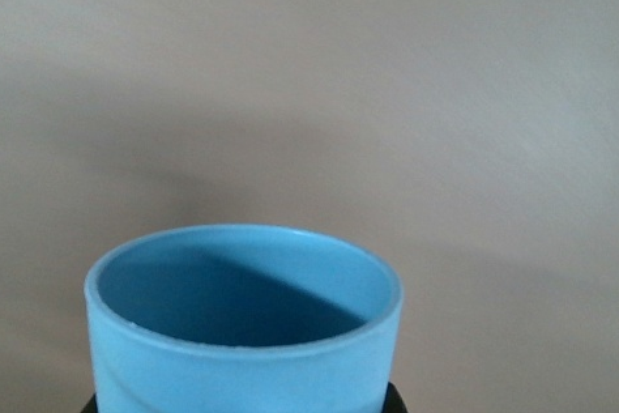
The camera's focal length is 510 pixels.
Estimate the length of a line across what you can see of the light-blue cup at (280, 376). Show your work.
Actual size ≈ 7.0 cm
Endpoints: (94, 376), (388, 376)
Size in the image = 388 − 94 = 294 px
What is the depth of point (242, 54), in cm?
26.6
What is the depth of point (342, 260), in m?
0.155
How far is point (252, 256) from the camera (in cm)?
16.3
